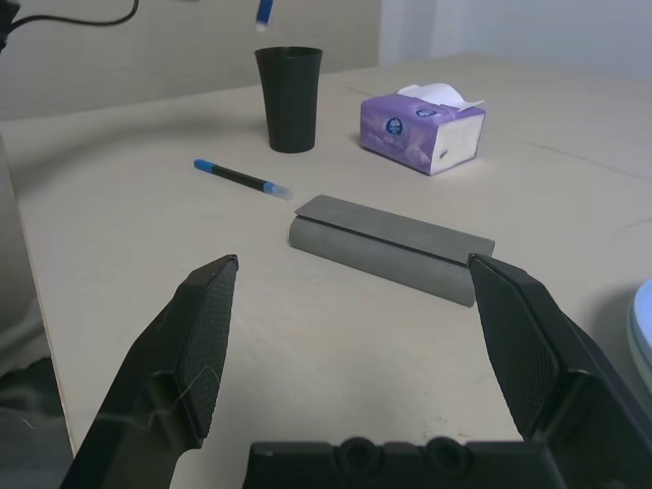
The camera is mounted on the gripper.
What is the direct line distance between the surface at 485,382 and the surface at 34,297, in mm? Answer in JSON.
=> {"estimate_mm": 1254}
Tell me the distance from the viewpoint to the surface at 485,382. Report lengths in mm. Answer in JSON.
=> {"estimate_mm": 239}
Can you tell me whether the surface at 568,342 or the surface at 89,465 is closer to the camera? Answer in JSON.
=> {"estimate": "surface at 89,465"}
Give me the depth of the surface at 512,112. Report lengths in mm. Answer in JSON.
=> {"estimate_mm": 690}
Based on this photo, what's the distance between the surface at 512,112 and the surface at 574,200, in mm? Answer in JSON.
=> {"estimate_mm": 323}
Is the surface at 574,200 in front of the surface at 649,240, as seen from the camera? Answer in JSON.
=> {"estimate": false}
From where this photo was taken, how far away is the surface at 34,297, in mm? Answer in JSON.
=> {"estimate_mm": 1112}
